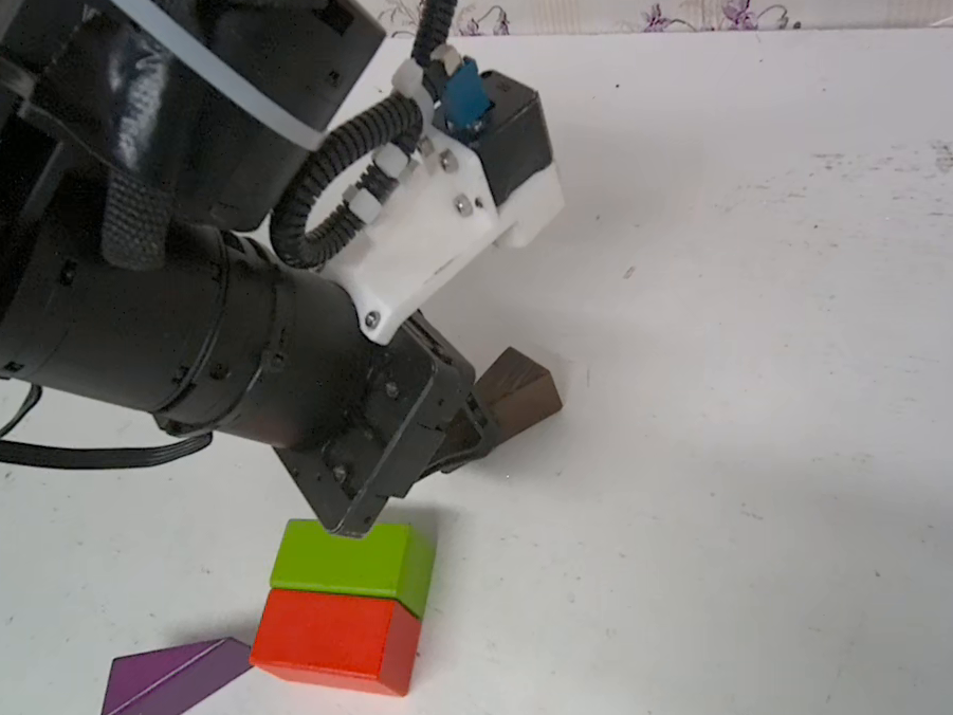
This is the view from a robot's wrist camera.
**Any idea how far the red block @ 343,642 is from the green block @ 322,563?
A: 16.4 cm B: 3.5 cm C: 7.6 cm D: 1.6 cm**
B

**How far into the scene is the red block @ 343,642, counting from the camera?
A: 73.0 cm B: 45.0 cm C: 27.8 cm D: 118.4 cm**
C

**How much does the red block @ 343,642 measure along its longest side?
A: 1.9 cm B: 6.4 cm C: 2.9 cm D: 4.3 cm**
B

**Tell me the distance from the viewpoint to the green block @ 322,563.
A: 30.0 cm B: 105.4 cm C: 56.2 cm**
A

